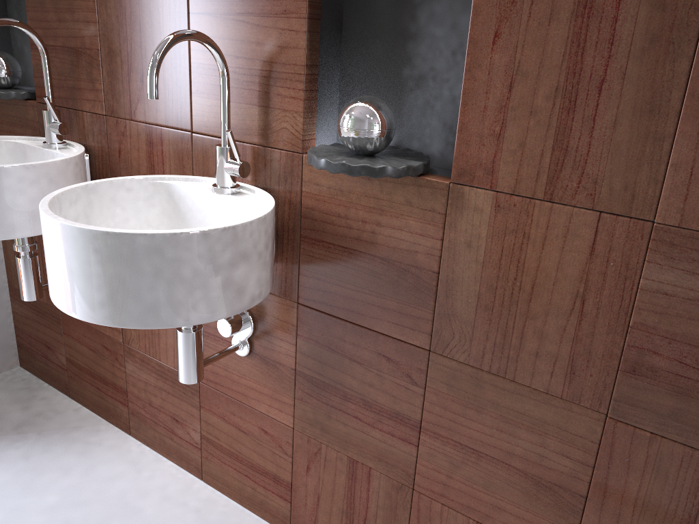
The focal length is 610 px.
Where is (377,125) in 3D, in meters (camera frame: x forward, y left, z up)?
(1.02, -0.05, 0.23)

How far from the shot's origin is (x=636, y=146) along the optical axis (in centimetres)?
83

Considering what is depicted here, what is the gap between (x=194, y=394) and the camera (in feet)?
5.20

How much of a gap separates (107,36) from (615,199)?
3.90 ft

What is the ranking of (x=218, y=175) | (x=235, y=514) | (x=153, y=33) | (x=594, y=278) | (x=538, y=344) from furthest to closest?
(x=235, y=514) → (x=153, y=33) → (x=218, y=175) → (x=538, y=344) → (x=594, y=278)

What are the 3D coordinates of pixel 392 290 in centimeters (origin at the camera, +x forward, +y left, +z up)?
(113, -8, -5)

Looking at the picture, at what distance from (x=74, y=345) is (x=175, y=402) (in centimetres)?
47

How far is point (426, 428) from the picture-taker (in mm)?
1169

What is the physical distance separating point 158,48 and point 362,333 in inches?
25.2

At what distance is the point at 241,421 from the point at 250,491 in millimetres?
198

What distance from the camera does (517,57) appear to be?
896 millimetres

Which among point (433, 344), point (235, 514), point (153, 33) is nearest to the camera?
point (433, 344)

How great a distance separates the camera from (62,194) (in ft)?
3.73

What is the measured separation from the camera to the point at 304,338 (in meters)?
1.30

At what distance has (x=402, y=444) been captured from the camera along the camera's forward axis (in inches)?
47.8

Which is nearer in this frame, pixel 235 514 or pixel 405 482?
pixel 405 482

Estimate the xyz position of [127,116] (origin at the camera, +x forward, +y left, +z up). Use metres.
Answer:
(1.46, 0.54, 0.35)

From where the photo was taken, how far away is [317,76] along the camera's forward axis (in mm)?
1155

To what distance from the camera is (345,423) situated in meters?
1.29

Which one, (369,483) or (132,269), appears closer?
(132,269)

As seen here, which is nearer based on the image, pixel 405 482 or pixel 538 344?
pixel 538 344

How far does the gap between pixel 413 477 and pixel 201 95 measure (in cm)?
91

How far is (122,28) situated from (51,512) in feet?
3.94
